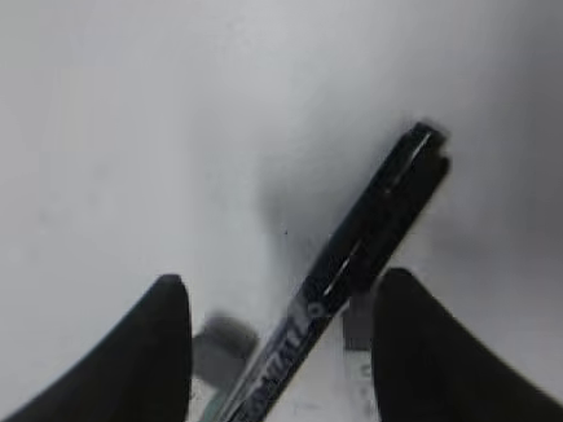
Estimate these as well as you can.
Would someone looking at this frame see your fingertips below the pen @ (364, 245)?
Yes.

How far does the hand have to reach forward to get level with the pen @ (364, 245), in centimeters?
Something like 3.2 centimeters.

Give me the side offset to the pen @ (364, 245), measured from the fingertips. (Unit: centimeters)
My estimate is 2.0 centimeters right.

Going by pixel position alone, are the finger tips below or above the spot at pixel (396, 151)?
The finger tips appear below the spot at pixel (396, 151) in the photo.

